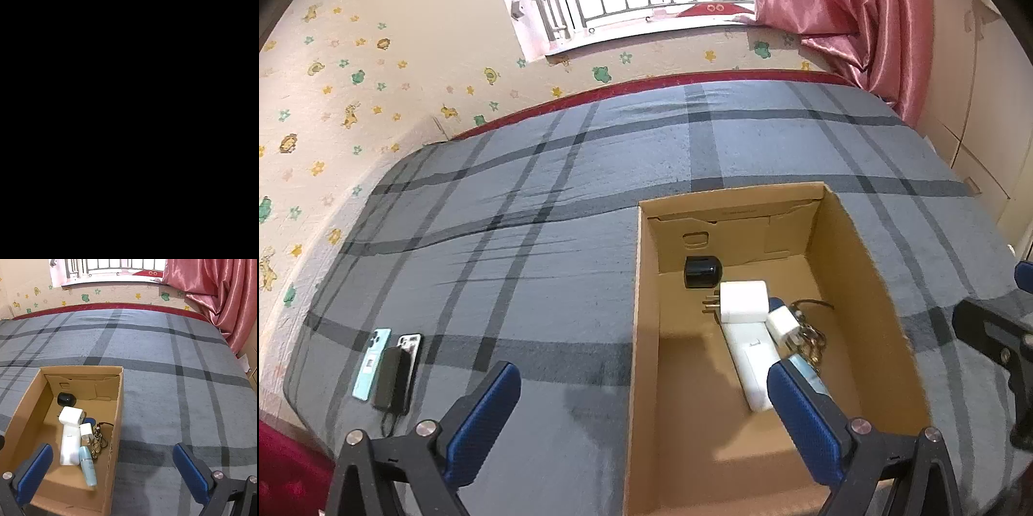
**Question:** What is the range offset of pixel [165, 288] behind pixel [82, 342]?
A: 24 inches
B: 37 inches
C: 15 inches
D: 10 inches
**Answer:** C

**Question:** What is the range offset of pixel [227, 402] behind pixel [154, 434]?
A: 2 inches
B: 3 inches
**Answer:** B

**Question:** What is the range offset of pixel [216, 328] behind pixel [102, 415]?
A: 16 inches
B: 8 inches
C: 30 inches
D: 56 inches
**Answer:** A

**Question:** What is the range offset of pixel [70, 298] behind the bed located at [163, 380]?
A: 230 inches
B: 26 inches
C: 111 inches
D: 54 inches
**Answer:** B

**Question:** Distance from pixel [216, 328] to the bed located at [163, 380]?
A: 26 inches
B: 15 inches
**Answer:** A

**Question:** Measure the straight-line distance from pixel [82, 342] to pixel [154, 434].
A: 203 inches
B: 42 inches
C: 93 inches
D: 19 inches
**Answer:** D

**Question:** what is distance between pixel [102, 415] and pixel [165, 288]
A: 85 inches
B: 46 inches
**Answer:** B

